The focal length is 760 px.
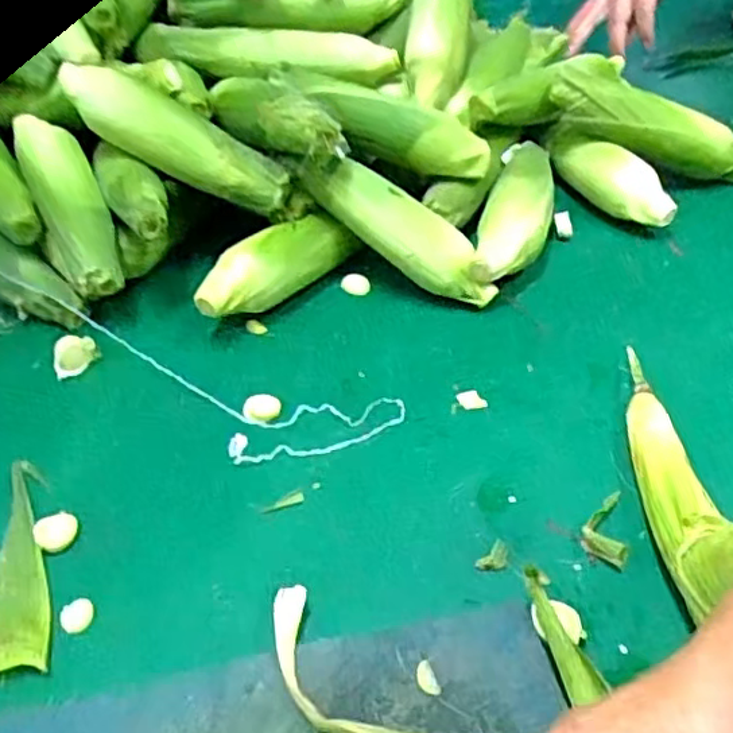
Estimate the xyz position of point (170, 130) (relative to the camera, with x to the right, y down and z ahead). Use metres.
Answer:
(-0.165, -0.199, 0.642)

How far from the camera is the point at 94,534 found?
516mm

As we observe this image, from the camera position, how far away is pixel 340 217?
0.678 metres

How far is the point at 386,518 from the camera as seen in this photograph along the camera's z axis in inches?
20.25

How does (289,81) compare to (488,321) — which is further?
(289,81)

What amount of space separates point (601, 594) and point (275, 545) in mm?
207

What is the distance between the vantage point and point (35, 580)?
488mm

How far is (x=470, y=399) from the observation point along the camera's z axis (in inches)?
22.97

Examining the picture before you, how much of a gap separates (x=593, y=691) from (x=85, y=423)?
408 millimetres

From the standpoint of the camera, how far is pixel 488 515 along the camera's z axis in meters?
0.511

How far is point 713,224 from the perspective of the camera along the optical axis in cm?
73.9

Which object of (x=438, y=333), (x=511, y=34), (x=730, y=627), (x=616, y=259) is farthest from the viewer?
(x=511, y=34)

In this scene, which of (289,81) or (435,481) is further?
(289,81)

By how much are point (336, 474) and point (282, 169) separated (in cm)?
28.0

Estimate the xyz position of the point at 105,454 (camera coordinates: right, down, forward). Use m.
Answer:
(-0.194, 0.066, 0.566)

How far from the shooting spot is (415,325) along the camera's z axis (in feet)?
2.146

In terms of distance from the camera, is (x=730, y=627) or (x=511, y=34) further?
(x=511, y=34)

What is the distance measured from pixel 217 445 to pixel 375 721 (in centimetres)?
24.6

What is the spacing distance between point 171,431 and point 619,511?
329 mm

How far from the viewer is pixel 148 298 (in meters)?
0.696

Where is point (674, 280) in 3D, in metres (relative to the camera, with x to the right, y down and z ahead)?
(0.276, -0.077, 0.683)

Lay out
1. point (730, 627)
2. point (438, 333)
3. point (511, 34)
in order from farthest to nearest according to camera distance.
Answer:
point (511, 34) > point (438, 333) > point (730, 627)

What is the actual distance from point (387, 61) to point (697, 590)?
56.7 centimetres
